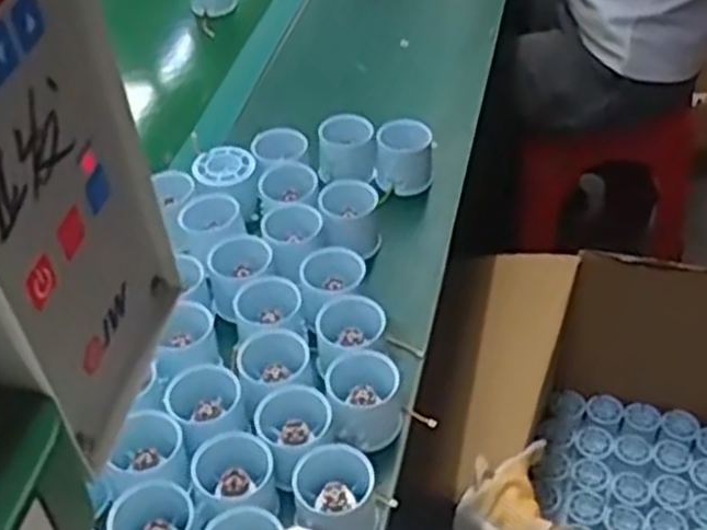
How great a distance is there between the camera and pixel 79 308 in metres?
0.26

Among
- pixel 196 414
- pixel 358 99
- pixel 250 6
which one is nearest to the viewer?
pixel 196 414

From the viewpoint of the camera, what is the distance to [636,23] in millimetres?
1388

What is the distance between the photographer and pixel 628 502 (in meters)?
1.27

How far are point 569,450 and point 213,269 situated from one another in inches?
32.44

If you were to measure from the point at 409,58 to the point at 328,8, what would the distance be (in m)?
0.14

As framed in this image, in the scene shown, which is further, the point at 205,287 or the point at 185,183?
the point at 185,183

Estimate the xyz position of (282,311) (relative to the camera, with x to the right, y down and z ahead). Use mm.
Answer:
(-56, 37, 691)

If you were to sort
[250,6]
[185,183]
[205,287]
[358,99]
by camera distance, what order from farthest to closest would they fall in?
[250,6] > [358,99] > [185,183] > [205,287]

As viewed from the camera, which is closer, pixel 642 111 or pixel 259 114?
pixel 259 114

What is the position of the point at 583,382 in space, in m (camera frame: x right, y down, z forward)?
(0.374, 0.192, 1.411)

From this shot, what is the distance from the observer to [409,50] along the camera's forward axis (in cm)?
109.3

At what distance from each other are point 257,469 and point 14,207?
0.40 metres

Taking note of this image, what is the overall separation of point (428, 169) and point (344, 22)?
358 millimetres

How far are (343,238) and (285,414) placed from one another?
193 mm

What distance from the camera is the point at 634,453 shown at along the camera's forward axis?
4.402ft

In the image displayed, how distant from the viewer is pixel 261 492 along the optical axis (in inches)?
23.03

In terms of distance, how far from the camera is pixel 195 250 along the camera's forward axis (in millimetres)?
748

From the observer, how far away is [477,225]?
177.6 cm

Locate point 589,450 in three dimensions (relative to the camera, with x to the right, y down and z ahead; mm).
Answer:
(366, 289, 1347)

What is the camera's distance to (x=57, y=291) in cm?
24.1

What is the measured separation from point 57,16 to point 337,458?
40.1 centimetres

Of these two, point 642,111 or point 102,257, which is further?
point 642,111
